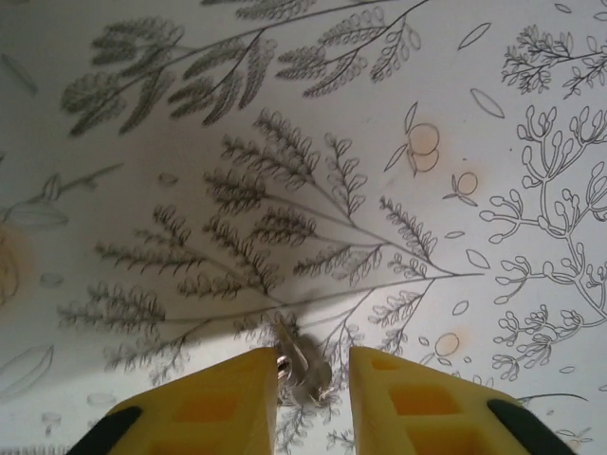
the small silvery key @ (300,360) vs the point at (29,227) nearer camera ... point at (29,227)
estimated 3D distance, the point at (63,188) to the small silvery key @ (300,360) (centimetres) ... 8
the point at (546,194) z-depth (centimetres) ... 12
farther of the point at (63,188) and the point at (303,348) ... point at (303,348)
the point at (499,375) camera distance (centimetres) ... 13
